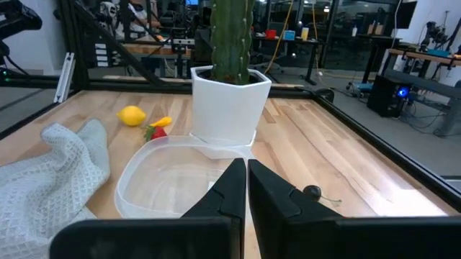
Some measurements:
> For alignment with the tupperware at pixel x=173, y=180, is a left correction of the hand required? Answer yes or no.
yes
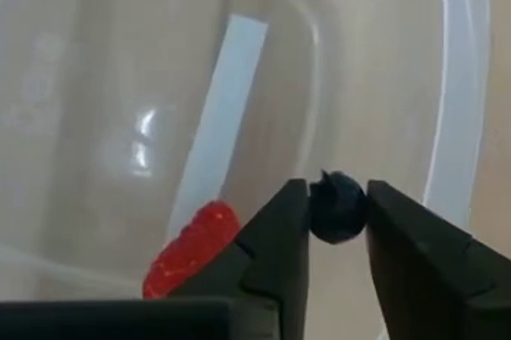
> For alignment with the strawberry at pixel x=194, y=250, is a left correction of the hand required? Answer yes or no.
yes
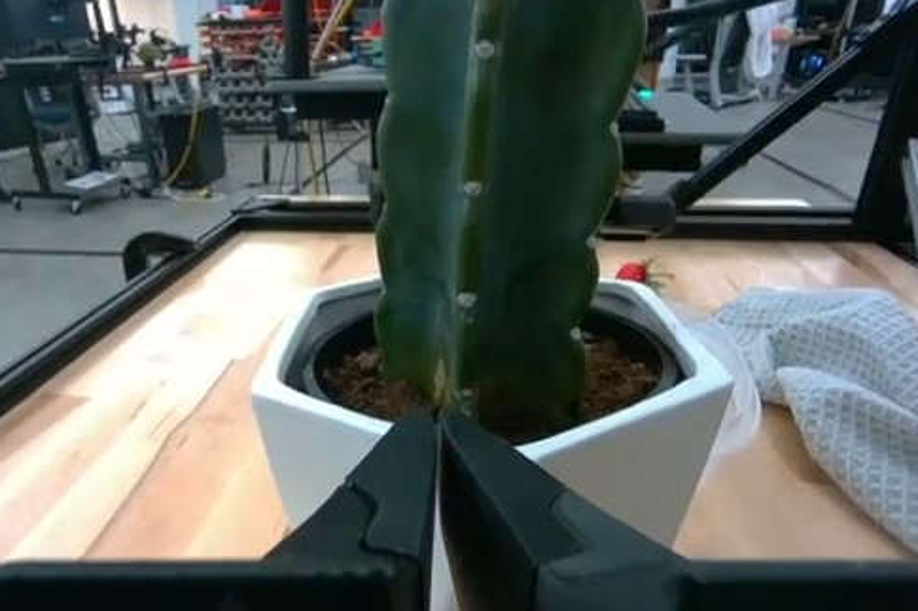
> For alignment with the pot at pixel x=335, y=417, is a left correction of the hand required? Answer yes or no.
yes
